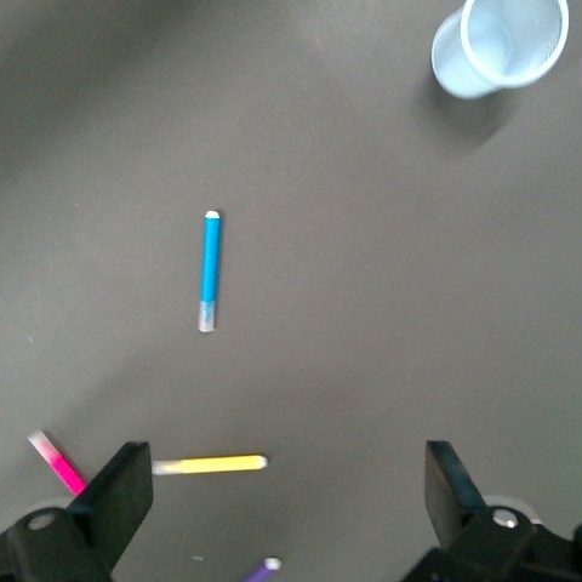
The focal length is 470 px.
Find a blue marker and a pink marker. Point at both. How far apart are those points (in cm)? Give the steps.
Blue marker: at (207, 291), depth ~ 51.2 cm
Pink marker: at (73, 481), depth ~ 56.7 cm
Difference in the image plane ~ 29.2 cm
Depth difference = 56.7 - 51.2 = 5.5 cm
Total distance = sqrt(difference in the image plane**2 + depth difference**2) = sqrt(29.2**2 + 5.5**2) = 29.7 cm
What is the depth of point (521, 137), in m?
0.491
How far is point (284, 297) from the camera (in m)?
0.525
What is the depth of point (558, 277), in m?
0.524
